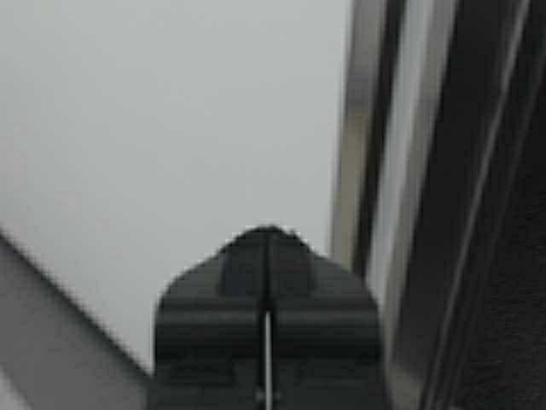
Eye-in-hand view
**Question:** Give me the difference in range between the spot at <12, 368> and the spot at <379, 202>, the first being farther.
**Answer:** Around 69.5 centimetres deeper.

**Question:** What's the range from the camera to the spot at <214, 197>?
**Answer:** 57.0 centimetres, roughly.

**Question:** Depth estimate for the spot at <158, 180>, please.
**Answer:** Around 63.4 centimetres.

